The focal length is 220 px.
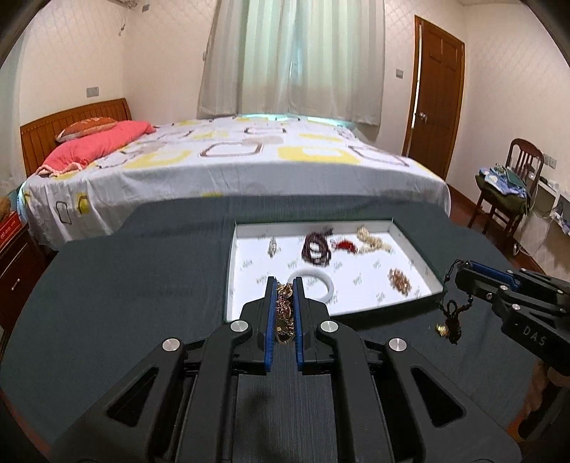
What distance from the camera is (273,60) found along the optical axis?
4.675 feet

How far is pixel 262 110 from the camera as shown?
66.23 inches

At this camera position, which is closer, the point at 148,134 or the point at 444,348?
the point at 444,348

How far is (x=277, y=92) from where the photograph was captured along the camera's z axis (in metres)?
1.579

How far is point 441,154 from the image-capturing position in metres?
2.018

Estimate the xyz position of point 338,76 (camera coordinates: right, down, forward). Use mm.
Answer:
(462, -1324, 1516)

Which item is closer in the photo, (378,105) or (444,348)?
(444,348)

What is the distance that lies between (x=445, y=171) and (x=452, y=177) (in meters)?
0.138

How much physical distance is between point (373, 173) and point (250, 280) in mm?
498

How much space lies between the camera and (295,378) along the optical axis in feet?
0.658

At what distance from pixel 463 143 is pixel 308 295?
2.859 meters

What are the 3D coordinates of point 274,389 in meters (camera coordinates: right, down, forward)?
(-0.011, 0.169, 0.189)

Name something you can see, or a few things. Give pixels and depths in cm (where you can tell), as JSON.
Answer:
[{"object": "white bangle", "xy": [327, 281]}, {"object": "shallow white tray", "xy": [413, 249], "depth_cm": 36.1}, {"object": "dark cloth-covered table", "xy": [124, 284], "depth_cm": 28.4}, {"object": "pearl strand", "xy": [373, 240]}, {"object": "door", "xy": [436, 96], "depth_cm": 161.0}, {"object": "bed", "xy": [232, 160], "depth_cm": 61.4}]

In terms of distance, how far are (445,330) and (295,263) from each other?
26.6 centimetres

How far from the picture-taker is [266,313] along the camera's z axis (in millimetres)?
86

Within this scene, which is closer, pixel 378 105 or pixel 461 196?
pixel 378 105

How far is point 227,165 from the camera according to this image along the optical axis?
0.590 meters

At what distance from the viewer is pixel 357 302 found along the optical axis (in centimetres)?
29.1
